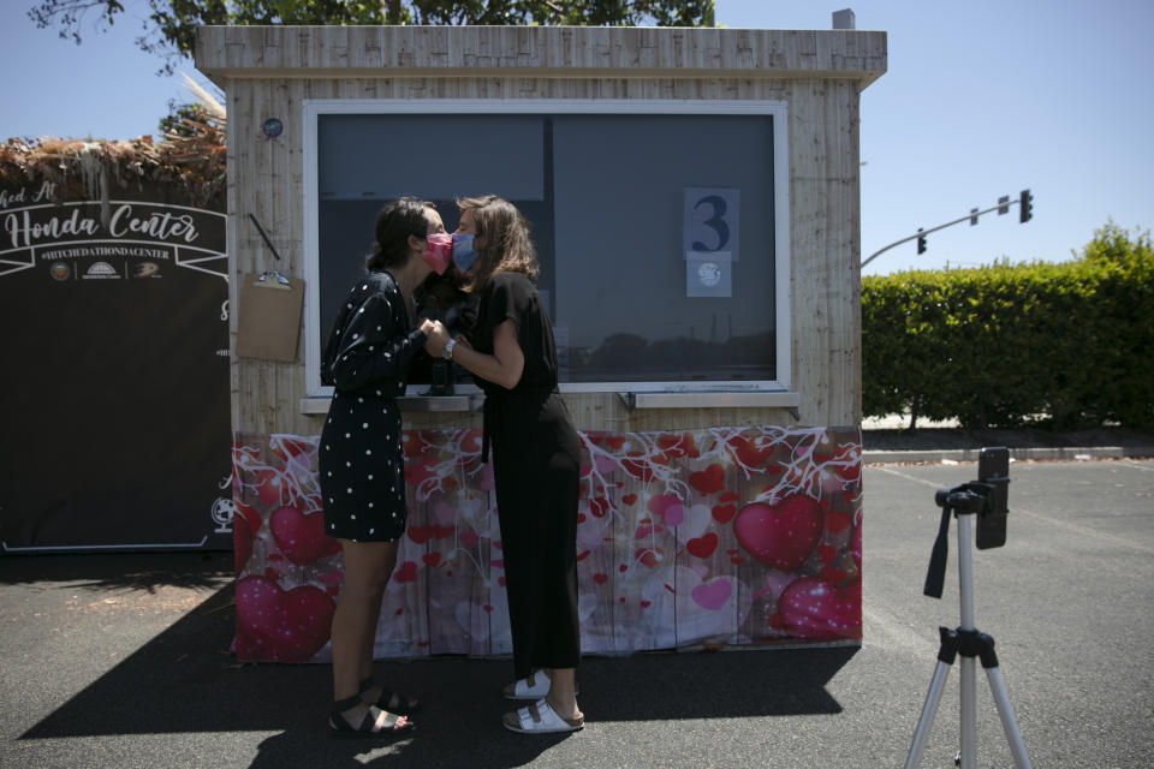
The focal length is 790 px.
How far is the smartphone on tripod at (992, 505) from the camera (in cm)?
221.3
